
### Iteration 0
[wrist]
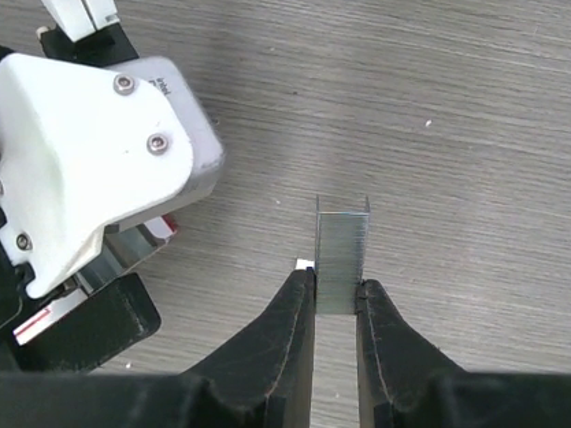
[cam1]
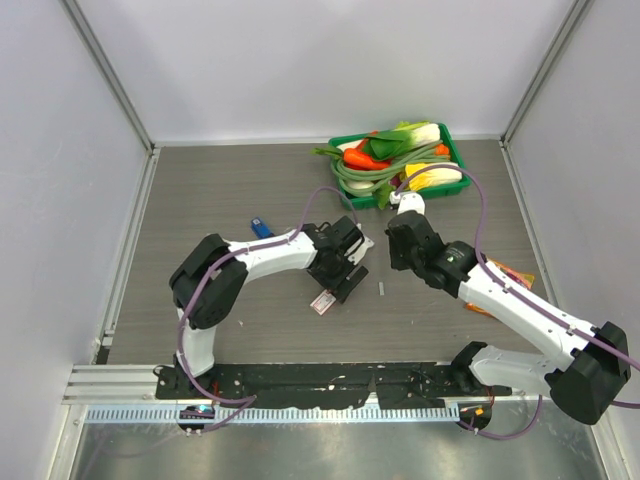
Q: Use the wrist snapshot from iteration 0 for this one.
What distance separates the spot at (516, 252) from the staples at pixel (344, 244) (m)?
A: 0.177 metres.
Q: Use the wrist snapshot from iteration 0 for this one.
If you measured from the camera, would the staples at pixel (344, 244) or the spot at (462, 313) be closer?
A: The staples at pixel (344, 244).

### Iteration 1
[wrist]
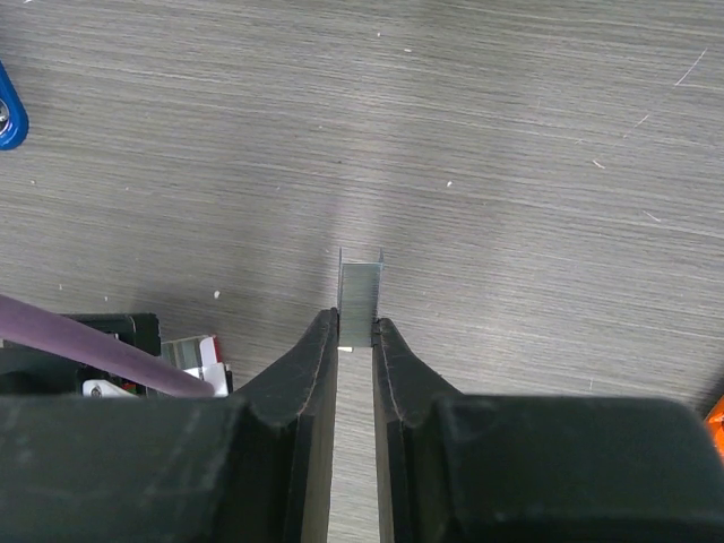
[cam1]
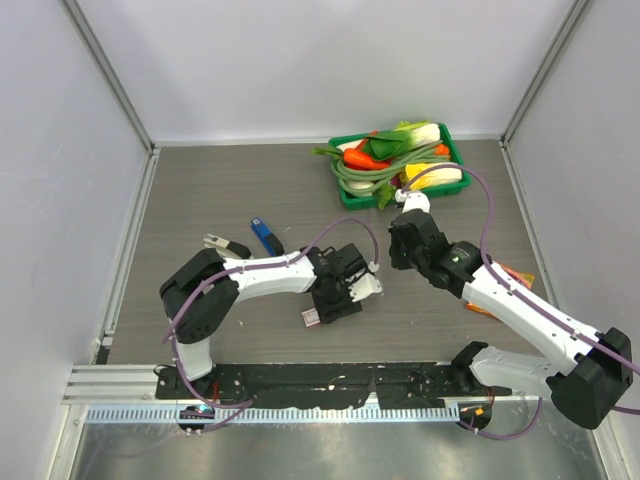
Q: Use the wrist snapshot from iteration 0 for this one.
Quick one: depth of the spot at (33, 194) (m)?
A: 0.161 metres.
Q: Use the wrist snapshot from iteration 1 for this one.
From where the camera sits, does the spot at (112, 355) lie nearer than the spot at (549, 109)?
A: Yes.
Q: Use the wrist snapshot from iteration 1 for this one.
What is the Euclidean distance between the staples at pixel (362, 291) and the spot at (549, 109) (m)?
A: 0.215 metres.
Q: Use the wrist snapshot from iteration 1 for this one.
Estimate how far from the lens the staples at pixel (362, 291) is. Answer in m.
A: 0.142 metres.
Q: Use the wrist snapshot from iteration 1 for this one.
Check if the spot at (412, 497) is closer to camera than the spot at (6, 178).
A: Yes.
